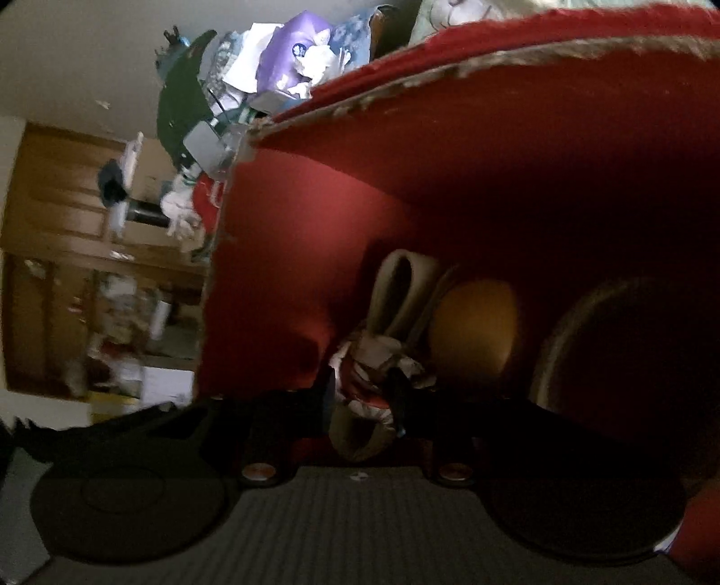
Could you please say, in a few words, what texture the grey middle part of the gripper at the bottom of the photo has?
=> Fine ridges or ribbing
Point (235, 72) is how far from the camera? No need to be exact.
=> That's 0.39 m.
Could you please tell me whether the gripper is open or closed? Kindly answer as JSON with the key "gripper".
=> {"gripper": "open"}
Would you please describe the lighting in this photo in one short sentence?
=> The lighting is dim, with deep shadows over much of the scene.
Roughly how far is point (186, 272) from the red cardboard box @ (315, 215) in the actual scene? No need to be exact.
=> Best guess: 2.45 m.
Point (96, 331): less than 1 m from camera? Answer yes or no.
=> No
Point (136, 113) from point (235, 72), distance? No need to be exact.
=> About 1.18 m, straight-line.
